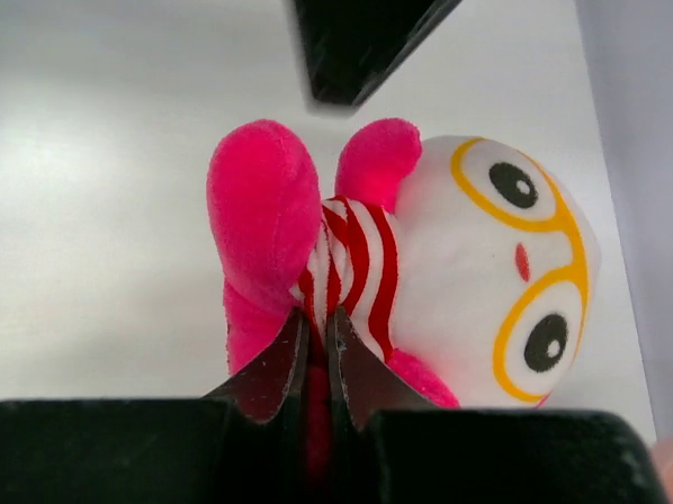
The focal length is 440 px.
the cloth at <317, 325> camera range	0.12m
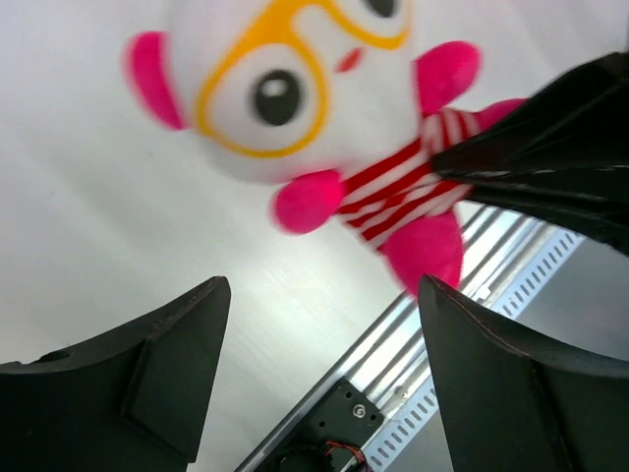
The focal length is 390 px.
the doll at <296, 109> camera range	0.15m
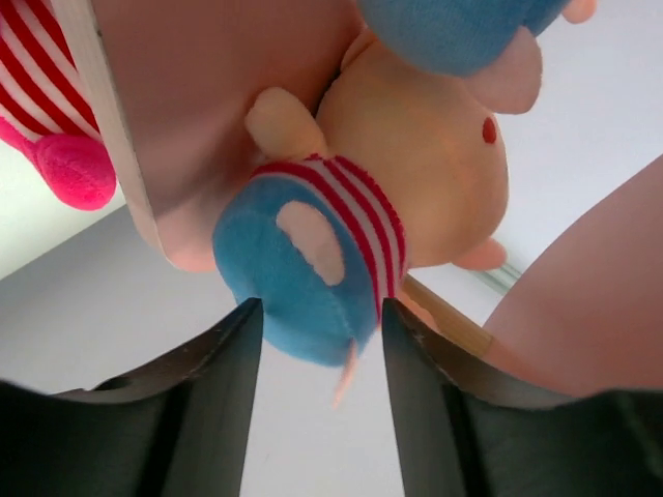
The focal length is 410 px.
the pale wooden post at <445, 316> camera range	0.24m
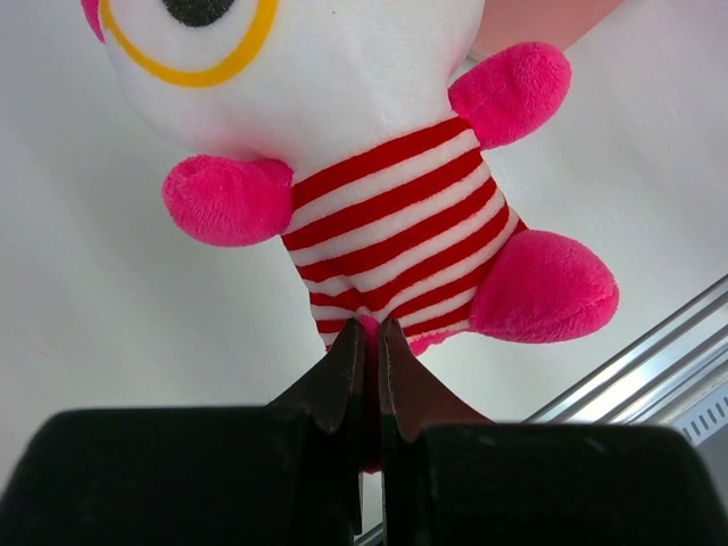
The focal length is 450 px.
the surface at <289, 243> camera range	0.14m
